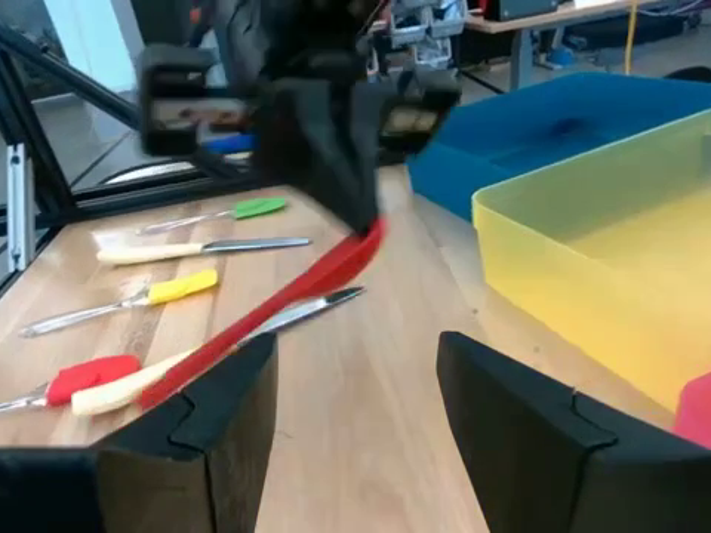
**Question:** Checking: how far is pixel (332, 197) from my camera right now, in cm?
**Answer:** Pixel (332, 197) sits about 23.1 cm away.

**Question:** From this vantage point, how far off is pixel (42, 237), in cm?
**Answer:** Close to 55.2 cm.

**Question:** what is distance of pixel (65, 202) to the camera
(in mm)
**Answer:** Depth: 567 mm.

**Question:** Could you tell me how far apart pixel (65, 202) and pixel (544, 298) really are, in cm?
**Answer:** About 55.3 cm.

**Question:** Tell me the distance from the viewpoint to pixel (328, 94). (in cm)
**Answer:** The depth is 23.7 cm.

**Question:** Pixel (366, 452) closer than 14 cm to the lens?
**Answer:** nope

